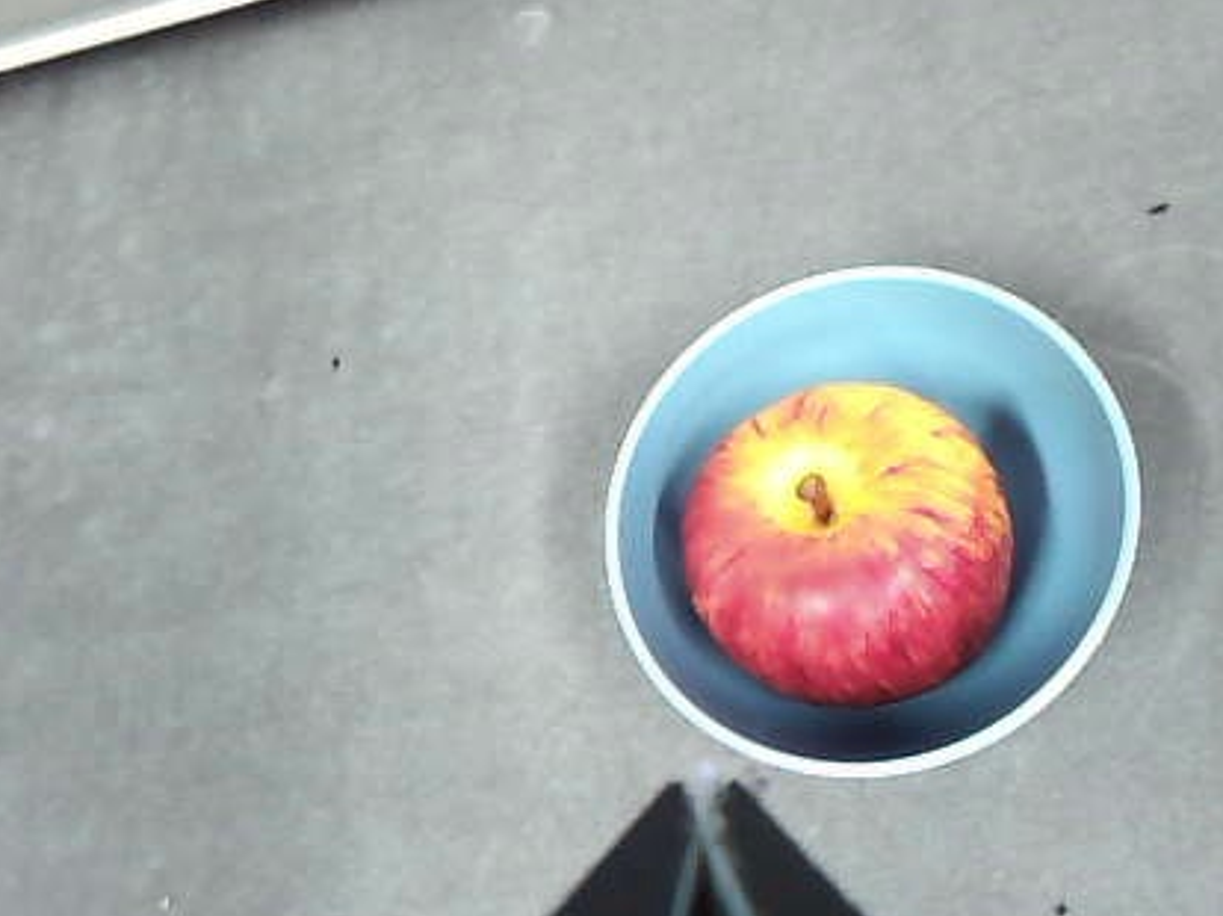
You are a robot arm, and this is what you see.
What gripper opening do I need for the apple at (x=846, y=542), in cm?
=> 7.3
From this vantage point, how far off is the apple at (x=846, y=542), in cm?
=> 28.5
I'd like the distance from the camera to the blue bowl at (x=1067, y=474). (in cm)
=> 31.0
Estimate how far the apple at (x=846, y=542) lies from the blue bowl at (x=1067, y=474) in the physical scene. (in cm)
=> 6.2
